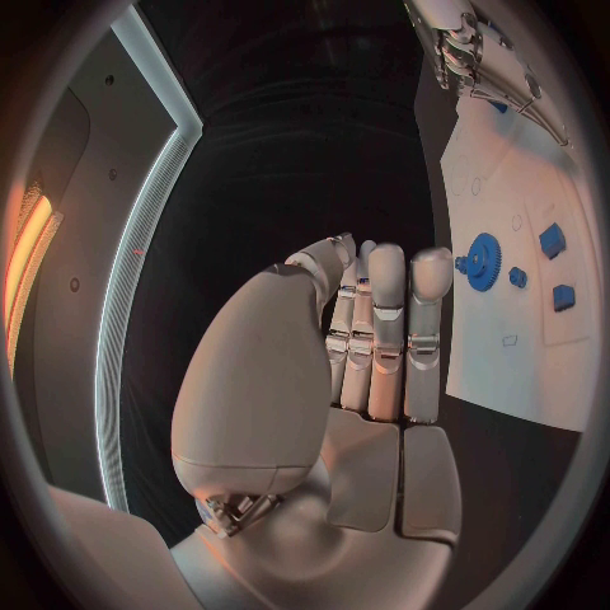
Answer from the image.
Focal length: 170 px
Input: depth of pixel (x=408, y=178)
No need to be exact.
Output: Approx. 59cm.
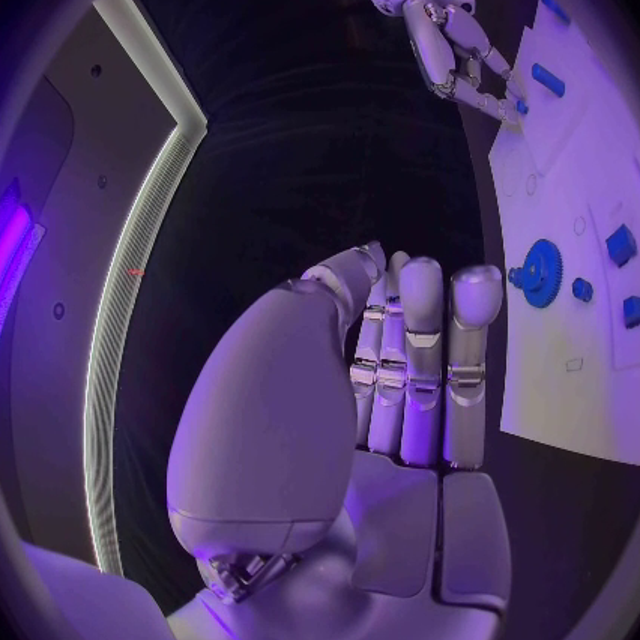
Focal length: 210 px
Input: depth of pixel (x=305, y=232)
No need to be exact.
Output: Approx. 74cm.
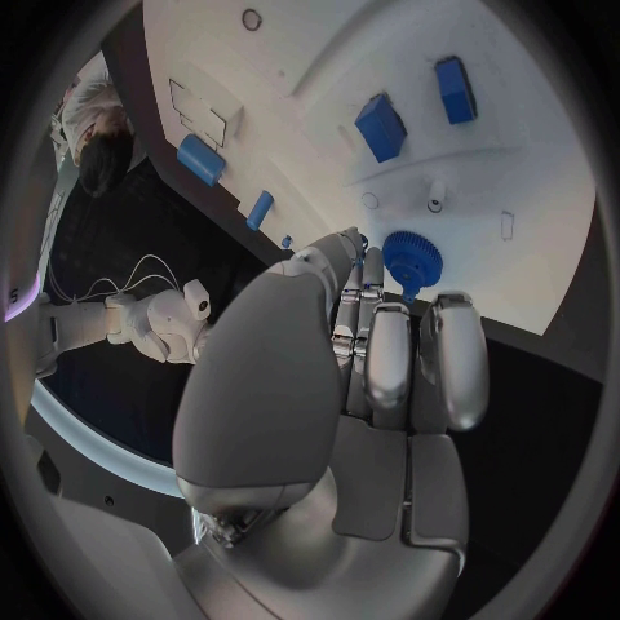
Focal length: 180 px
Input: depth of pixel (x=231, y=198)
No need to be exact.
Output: Approx. 27cm.
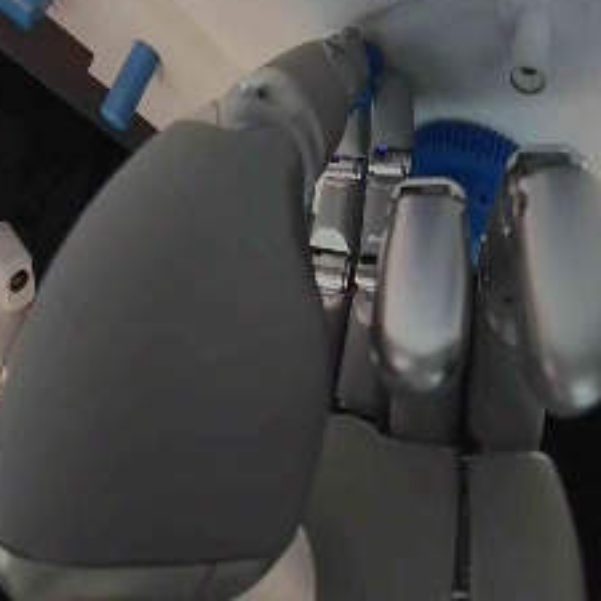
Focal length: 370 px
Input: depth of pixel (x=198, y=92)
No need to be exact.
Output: Approx. 18cm.
